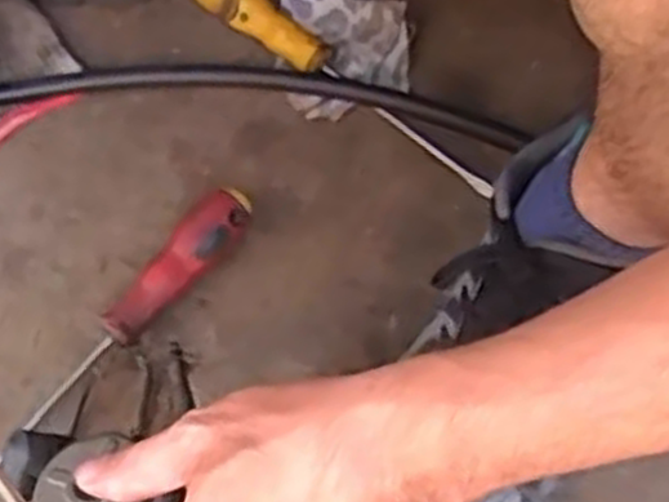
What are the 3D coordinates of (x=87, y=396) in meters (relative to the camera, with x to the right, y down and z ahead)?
(-0.140, 0.082, 0.540)

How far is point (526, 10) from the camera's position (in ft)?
2.275

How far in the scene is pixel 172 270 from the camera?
0.561m

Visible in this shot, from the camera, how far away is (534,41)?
0.680 m

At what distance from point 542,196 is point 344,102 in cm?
20.5

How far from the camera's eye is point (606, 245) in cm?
43.9

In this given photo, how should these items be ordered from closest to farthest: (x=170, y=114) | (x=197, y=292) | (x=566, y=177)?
(x=566, y=177) < (x=197, y=292) < (x=170, y=114)

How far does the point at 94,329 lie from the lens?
571 mm

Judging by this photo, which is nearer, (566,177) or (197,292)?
(566,177)

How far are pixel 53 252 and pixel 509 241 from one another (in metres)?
0.275

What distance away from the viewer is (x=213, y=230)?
56.7 centimetres

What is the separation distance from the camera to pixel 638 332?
1.056ft

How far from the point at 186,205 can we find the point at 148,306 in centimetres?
8.0

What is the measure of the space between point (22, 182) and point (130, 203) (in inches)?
2.83

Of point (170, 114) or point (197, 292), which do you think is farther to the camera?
point (170, 114)

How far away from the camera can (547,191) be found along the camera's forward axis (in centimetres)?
46.8

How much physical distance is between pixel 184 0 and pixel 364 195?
195 mm

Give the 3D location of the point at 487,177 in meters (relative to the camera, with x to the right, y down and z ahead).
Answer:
(0.094, -0.045, 0.627)

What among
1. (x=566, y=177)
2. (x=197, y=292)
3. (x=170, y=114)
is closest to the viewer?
(x=566, y=177)

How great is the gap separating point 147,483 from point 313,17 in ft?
1.287

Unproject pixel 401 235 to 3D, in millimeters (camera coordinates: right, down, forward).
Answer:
(39, -9, 607)

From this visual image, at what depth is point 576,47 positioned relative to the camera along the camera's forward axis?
668 mm
